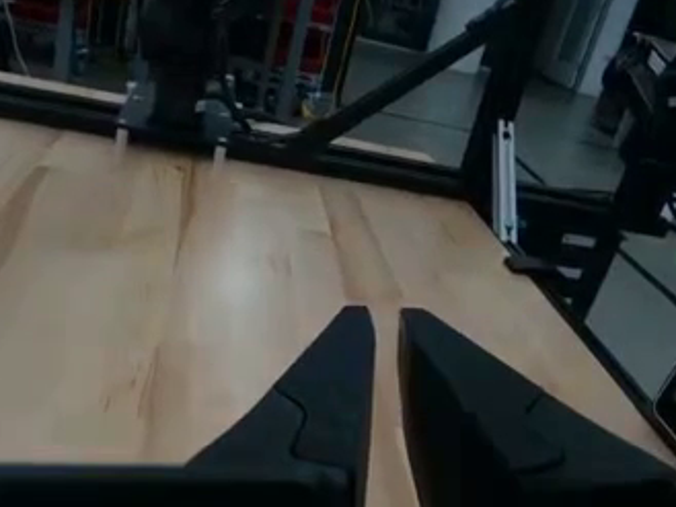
**Guess how far the spot at (206, 64) is from the lens. Answer in cm.**
around 70.8 centimetres

**Need the farther of the spot at (418, 452) and the spot at (424, 232) from the camera.**
the spot at (424, 232)

**The spot at (146, 438) or the spot at (89, 144), which one's closer?**
the spot at (146, 438)

**How far is the spot at (352, 183) from me, looking through this camera (cm)?**
around 75.1 centimetres

**The spot at (383, 95) is how far from the camera (cm)?**
around 73.7 centimetres

